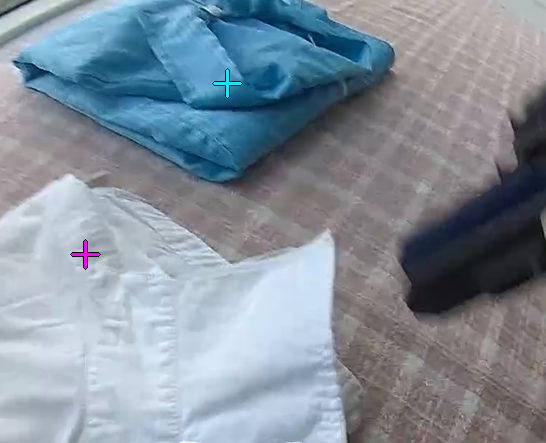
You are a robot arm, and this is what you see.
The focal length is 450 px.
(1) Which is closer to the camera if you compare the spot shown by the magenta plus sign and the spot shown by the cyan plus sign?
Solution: the spot shown by the magenta plus sign
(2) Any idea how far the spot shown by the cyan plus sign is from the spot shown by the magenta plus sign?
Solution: around 16.2 cm
